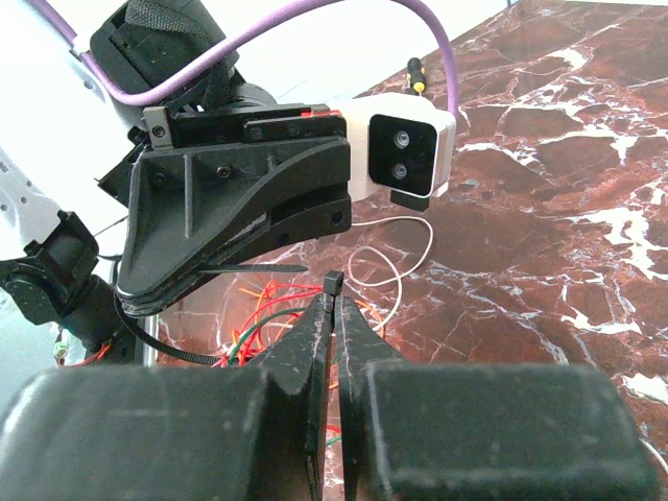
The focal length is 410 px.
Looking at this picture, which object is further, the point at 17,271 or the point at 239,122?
the point at 17,271

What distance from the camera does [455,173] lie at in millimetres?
423

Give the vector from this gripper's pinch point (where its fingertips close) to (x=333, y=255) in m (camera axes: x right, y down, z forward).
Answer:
(0.002, -0.016, 0.264)

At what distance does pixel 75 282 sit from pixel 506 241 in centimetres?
40.1

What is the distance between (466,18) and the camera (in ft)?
2.282

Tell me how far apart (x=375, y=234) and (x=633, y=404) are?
0.811 feet

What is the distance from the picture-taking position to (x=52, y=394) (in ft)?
0.106

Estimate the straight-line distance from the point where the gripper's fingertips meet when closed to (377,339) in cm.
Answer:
5.3

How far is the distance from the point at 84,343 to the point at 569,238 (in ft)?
1.562

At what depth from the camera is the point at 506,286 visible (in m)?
0.304

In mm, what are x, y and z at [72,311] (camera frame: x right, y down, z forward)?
(-266, 58, 408)

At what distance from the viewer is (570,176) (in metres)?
0.354

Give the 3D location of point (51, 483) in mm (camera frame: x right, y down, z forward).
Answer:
(-20, 16, 28)

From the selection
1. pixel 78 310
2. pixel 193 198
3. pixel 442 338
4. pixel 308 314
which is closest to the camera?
pixel 308 314

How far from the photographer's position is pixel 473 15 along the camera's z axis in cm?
69.6

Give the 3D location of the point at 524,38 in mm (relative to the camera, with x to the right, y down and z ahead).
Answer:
(265, -304, 571)

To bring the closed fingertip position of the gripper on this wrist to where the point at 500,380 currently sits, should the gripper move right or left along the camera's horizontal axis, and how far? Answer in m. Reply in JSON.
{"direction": "right", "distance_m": 0.019}

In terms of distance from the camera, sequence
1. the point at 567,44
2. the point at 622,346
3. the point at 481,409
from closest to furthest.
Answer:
the point at 481,409 < the point at 622,346 < the point at 567,44

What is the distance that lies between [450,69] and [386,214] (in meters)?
0.179

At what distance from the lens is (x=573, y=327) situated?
262 mm

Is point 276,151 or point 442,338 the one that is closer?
point 276,151

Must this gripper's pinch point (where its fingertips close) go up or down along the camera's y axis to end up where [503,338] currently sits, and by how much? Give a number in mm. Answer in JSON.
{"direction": "down", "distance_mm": 40}

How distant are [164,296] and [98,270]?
507 millimetres

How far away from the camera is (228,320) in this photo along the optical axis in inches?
16.08

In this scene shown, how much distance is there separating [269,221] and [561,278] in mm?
217

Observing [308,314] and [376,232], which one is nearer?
[308,314]

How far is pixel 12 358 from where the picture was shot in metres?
0.523
